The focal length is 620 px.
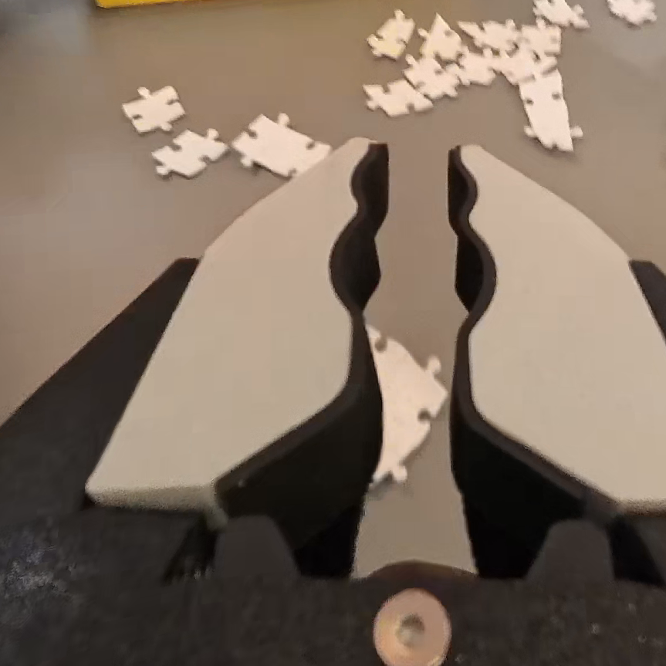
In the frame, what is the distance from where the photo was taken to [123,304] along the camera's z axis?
1.010ft

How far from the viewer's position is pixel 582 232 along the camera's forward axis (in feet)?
0.308

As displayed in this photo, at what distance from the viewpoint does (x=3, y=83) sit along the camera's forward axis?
0.377 metres

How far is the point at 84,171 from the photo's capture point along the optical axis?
34.4 cm

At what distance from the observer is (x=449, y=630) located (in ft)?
0.181

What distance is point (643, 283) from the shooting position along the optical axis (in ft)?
0.279

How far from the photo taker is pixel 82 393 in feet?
0.264
